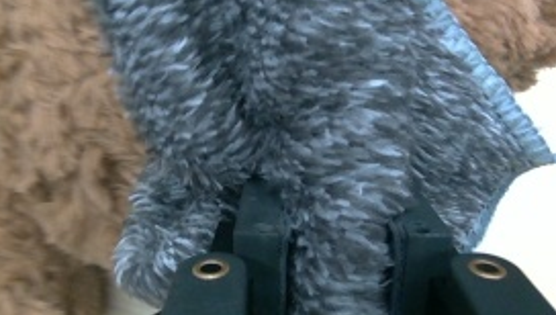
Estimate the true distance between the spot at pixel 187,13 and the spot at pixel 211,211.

~4.1 cm

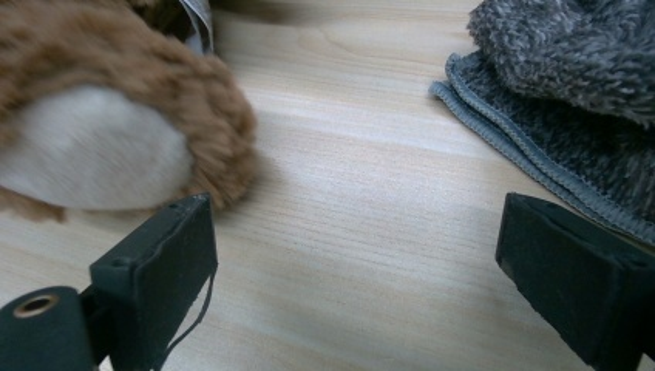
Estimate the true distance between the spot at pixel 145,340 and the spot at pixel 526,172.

~12.7 cm

